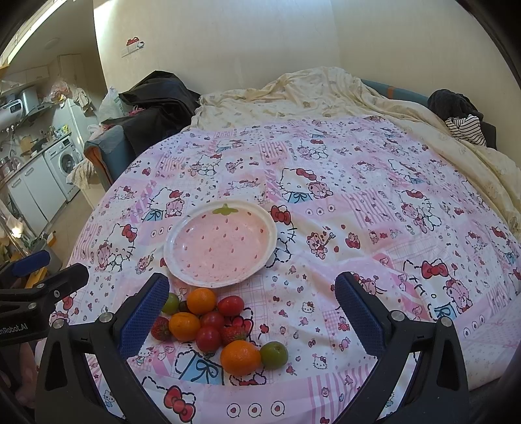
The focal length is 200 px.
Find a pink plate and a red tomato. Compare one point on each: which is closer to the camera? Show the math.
Pink plate: pixel (221, 243), depth: about 36.0 cm
Red tomato: pixel (232, 305), depth: about 24.8 cm
Depths: 24.8 < 36.0
Answer: red tomato
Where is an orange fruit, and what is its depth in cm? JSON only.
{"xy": [239, 356], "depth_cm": 16.7}
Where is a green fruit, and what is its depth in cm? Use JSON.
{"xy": [274, 352], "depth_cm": 18.1}
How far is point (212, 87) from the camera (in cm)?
135.5
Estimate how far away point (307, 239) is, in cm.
33.3
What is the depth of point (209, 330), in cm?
21.1
